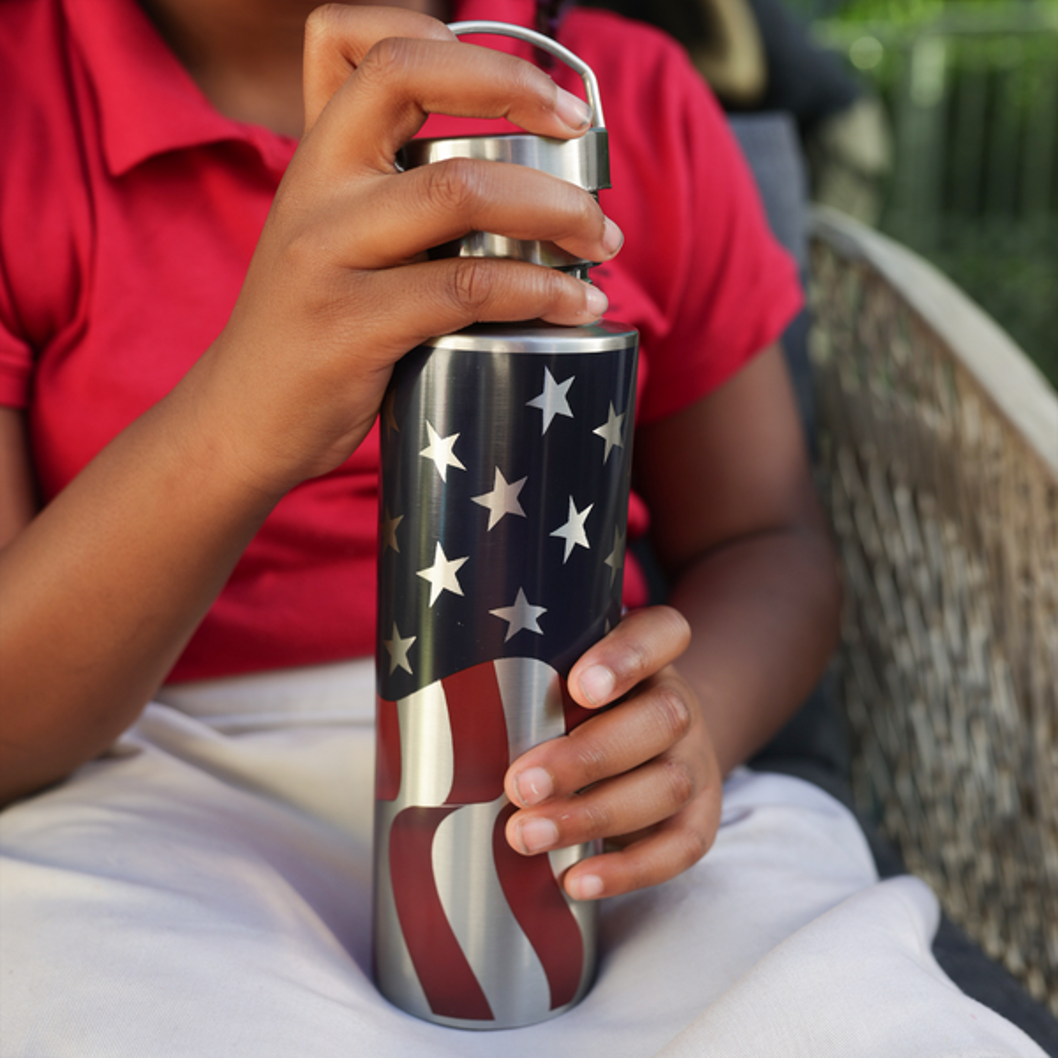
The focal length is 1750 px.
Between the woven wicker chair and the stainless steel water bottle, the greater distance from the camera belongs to the woven wicker chair.
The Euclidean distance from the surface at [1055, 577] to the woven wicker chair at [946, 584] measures 10.7 centimetres.
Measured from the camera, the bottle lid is 46.2 centimetres away.
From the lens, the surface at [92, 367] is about 62.7 centimetres away.
